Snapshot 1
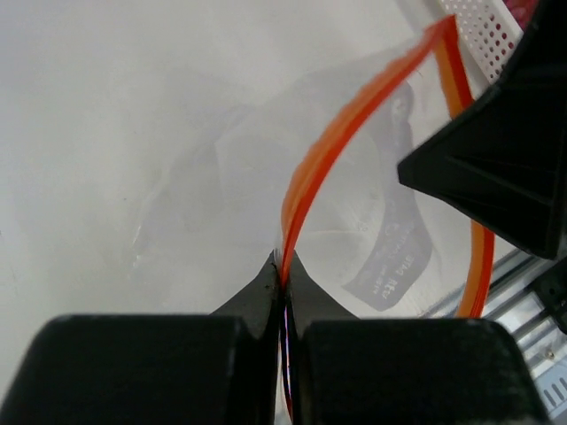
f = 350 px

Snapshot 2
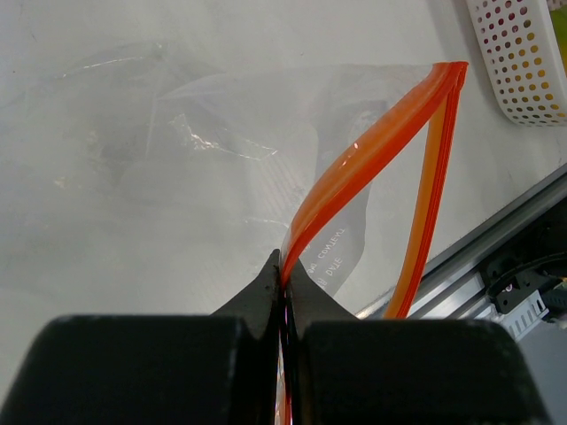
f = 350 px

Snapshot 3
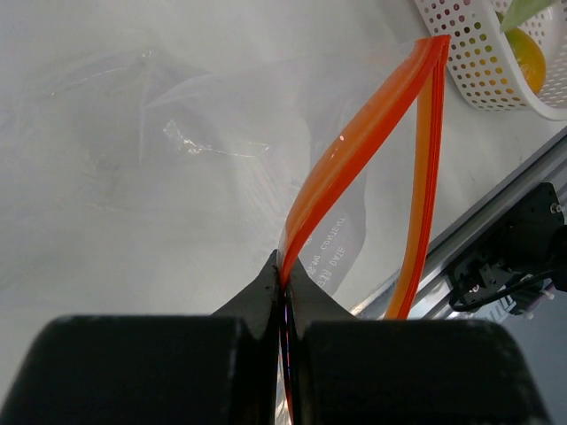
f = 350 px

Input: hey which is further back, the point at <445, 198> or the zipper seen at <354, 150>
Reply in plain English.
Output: The point at <445, 198> is farther.
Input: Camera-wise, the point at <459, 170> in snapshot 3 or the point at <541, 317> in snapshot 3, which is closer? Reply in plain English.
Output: It looks like the point at <459, 170> in snapshot 3 is nearer.
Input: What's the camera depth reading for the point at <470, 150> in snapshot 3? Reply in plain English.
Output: Its depth is about 40.5 cm.
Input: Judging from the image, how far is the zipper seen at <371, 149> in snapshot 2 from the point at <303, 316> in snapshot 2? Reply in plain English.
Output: That's roughly 6.1 cm.
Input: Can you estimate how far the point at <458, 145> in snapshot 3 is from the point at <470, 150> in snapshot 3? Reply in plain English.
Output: Estimated: 2.1 cm.
